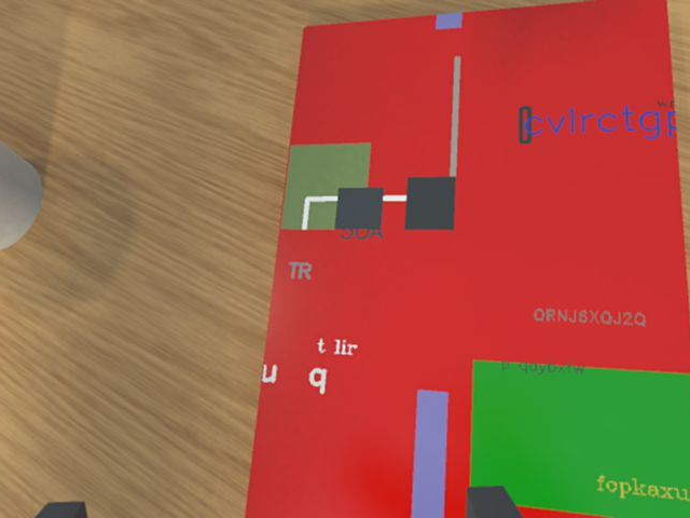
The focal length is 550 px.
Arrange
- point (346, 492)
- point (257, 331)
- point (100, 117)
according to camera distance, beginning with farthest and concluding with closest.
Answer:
point (100, 117) → point (257, 331) → point (346, 492)

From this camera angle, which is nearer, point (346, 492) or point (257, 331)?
point (346, 492)

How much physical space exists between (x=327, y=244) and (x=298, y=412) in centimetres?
6.2

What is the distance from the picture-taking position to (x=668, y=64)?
0.195 m

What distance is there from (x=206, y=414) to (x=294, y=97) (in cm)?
13.6

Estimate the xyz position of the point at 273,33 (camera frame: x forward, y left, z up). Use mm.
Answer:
(253, 33, 103)

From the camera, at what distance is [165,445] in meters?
0.212

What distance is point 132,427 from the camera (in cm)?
21.7

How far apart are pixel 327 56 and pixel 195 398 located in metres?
0.148

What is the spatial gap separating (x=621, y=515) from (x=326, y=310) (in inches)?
4.39

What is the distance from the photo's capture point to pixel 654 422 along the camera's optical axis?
0.548 feet

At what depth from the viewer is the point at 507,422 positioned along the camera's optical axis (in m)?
0.177

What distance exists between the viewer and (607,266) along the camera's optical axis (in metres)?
0.182

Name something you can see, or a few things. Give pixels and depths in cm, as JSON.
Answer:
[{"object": "book", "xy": [482, 272], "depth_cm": 19.1}]

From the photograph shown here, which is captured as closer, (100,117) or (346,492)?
(346,492)

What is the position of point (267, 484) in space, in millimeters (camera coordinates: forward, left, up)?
(189, 26, -77)

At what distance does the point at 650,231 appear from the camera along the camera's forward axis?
0.597ft

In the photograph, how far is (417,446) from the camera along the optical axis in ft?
0.594
